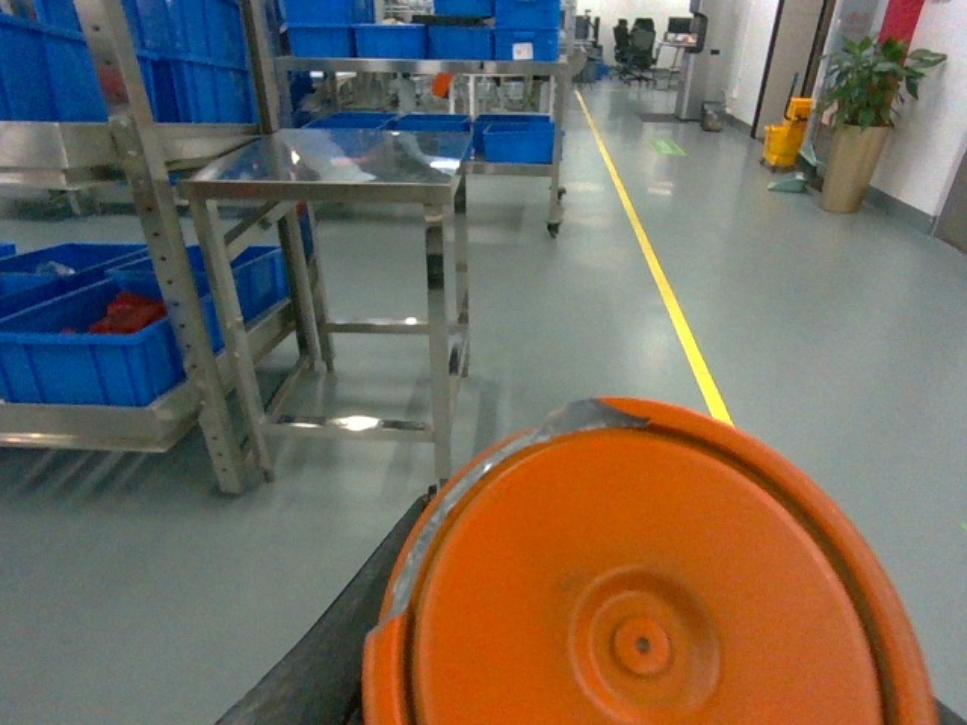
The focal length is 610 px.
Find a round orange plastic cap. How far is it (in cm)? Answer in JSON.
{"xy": [641, 583], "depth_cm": 7.7}
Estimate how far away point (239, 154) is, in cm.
139.9
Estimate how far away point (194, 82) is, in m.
1.41
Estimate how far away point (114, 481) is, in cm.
161.4
